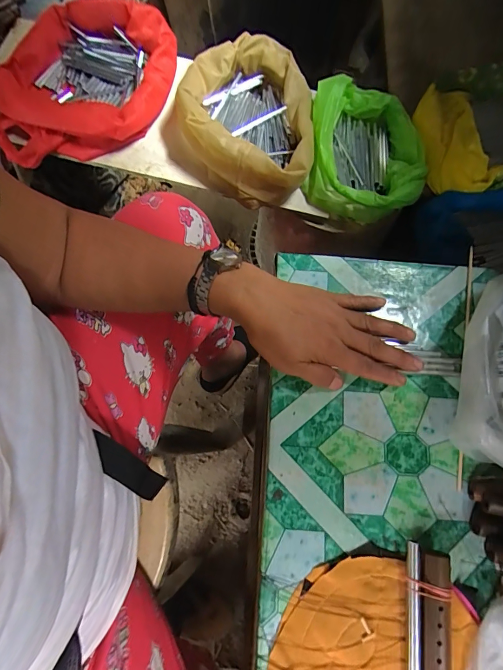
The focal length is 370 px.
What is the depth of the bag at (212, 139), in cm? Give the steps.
Edge pixels: (244, 32), (244, 204)
True size ≈ 27.5 cm
Size in pixels = 204 − 32 = 172 px
Distance from the camera = focal length × true size / size in pixels = 370 × 27.5 / 172 = 59.2 cm
